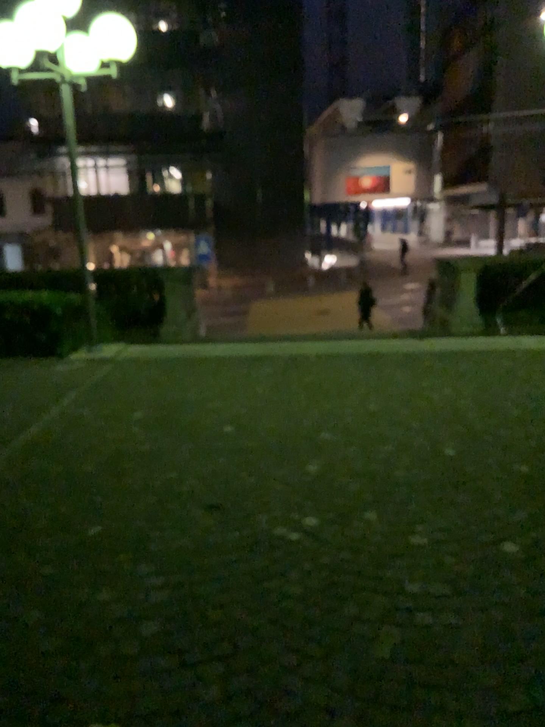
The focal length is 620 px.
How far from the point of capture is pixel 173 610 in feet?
8.19

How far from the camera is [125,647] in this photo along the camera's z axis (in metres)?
2.29

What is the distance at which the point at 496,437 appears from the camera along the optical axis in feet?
14.3

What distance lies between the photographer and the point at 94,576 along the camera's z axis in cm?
276

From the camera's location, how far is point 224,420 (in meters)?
4.94

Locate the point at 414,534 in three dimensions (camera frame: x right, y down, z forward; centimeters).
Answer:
(71, 88, 304)

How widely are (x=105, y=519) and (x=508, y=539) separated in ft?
6.73

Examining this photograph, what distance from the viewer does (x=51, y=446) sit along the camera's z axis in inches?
174

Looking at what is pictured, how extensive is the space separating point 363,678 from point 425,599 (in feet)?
1.80

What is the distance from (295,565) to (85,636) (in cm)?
93

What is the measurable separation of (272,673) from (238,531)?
3.40ft

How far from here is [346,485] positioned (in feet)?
12.0

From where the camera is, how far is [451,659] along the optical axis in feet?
7.13

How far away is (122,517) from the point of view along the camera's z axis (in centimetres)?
331

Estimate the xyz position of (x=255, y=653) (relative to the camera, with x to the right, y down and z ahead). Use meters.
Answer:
(-0.06, 1.08, 2.23)

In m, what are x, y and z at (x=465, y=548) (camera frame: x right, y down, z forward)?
(0.91, 0.90, 2.90)

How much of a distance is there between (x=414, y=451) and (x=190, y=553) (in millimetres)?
1840
